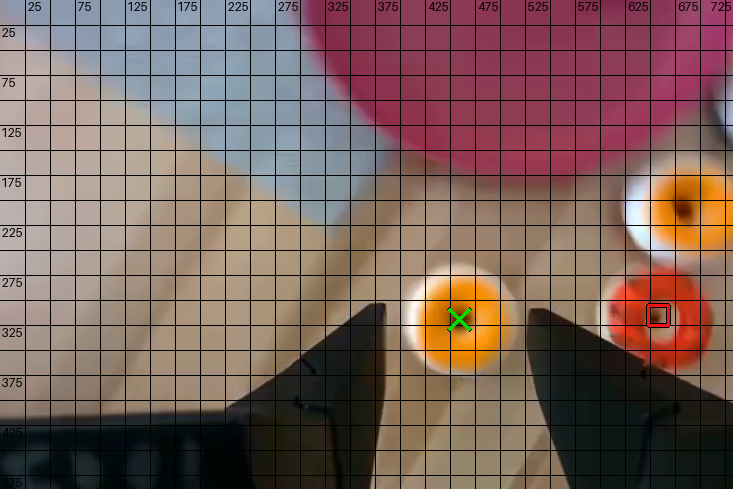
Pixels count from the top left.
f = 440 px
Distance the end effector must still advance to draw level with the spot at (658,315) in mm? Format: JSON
{"result_mm": 111}
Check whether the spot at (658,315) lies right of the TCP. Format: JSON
{"result": true}
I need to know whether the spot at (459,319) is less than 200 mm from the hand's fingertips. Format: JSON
{"result": true}
